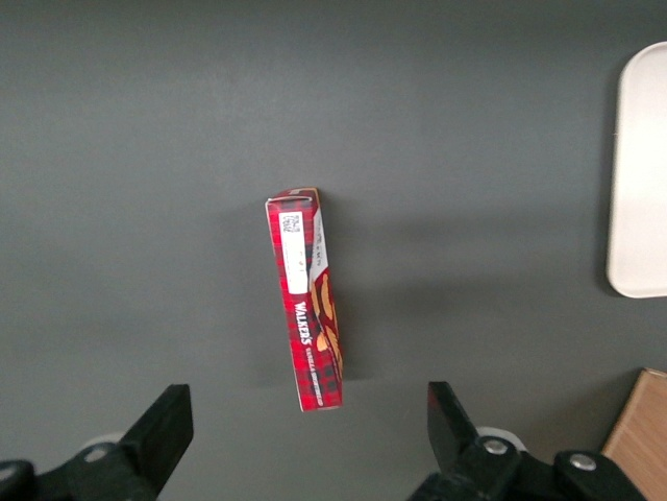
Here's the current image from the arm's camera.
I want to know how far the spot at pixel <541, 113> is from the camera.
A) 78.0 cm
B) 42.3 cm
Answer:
B
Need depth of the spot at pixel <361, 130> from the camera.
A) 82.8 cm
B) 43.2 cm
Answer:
B
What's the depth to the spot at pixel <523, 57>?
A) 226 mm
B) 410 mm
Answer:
B
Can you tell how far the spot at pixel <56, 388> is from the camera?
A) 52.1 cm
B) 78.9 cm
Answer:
A
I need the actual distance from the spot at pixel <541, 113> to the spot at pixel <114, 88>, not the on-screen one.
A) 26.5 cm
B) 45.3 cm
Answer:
B
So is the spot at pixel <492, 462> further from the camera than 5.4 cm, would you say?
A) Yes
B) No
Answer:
A
